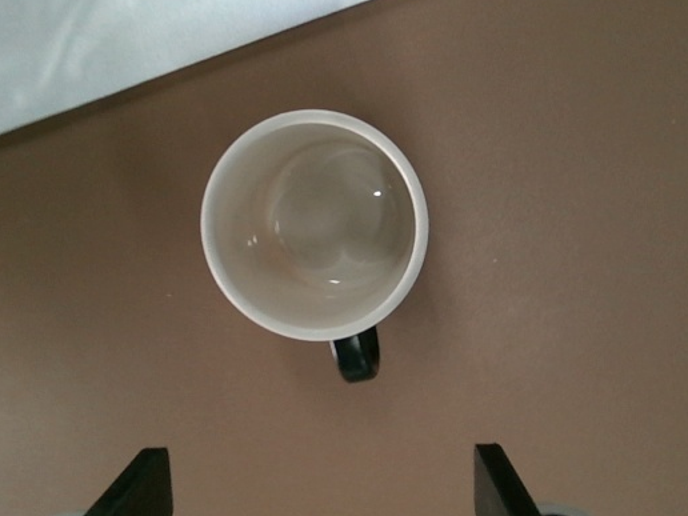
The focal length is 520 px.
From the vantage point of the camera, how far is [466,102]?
0.283m

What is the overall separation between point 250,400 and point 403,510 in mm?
117

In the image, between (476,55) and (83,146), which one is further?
(83,146)

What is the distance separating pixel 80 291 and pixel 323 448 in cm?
18.0

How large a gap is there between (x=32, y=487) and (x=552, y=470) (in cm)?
33.7

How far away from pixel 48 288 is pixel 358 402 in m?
0.206

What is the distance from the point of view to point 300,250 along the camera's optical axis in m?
0.304

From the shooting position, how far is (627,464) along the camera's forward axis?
0.296m

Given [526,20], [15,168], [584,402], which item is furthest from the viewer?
[15,168]

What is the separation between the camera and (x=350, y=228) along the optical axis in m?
0.299

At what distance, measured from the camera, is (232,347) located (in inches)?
12.45

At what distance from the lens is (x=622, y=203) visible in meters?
0.279

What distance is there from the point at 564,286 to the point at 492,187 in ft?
0.228

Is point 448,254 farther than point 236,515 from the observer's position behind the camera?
No

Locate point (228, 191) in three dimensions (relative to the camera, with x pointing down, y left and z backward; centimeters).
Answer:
(-3.0, 5.1, -23.3)

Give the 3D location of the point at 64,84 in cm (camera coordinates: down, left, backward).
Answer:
(-10.2, 16.4, -30.7)

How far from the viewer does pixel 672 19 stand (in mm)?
265

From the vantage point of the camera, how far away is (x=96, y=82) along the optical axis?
0.304m

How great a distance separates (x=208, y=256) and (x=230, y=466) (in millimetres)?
170

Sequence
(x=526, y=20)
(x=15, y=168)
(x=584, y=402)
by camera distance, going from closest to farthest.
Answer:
1. (x=526, y=20)
2. (x=584, y=402)
3. (x=15, y=168)

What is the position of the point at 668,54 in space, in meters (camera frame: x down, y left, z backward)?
(-0.108, -0.172, -0.267)

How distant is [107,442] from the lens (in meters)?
0.334
